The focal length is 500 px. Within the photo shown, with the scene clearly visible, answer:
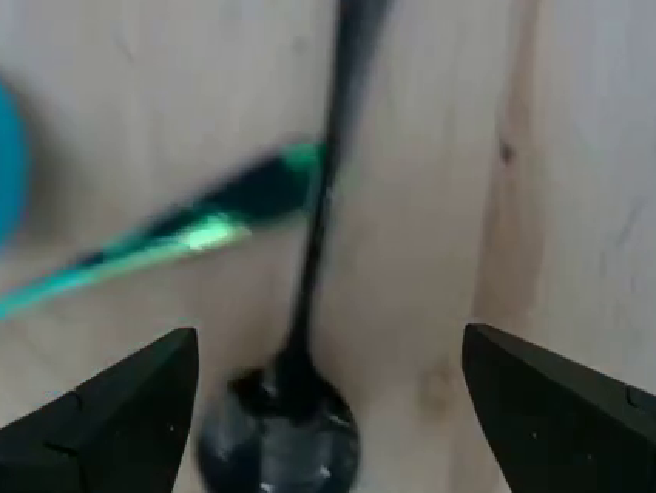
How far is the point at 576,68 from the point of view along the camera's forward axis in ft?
0.372

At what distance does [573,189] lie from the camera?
0.383 ft

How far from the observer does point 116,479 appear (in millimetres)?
65

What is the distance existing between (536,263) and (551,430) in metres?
0.048

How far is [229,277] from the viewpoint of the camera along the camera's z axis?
0.399 feet

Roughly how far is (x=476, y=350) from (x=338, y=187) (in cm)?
4.6

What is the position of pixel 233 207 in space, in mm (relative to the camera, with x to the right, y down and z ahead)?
(-22, -9, 116)

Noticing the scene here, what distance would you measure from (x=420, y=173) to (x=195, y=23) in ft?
0.205

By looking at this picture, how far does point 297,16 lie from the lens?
11.3 centimetres

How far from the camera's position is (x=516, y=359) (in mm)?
89

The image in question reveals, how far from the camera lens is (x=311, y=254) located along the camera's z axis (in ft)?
0.394

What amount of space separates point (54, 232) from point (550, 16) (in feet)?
0.413

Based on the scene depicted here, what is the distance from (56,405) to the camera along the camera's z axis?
6.6 centimetres

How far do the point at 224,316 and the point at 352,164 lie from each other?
0.048m

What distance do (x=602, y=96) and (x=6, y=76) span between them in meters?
0.139

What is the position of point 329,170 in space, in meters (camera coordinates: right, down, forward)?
(0.000, -0.018, 0.117)

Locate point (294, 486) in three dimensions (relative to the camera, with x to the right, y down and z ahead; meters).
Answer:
(-0.009, 0.061, 0.125)

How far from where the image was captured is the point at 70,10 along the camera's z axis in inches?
4.48
